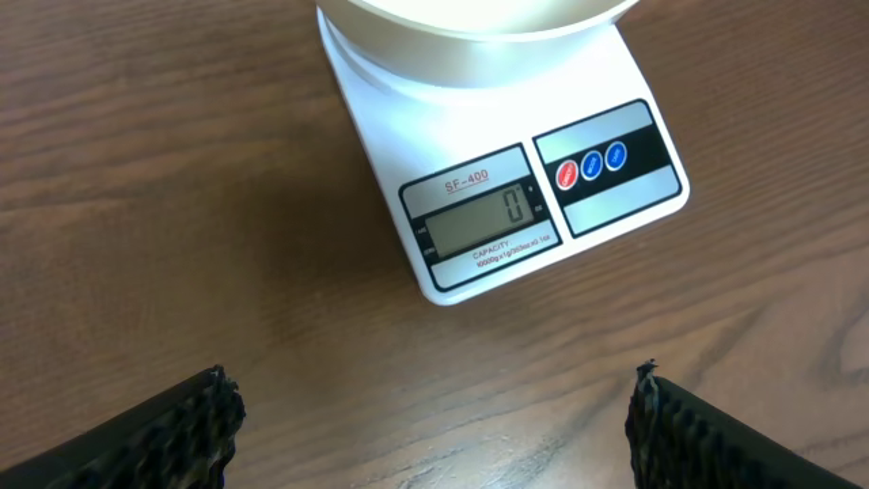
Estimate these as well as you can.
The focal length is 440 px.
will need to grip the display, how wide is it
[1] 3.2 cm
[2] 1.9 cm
[2] 1.9 cm
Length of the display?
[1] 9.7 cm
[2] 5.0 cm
[2] 5.0 cm
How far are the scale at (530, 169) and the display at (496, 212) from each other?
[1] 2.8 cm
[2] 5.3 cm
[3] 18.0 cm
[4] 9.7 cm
[1] 2.8 cm
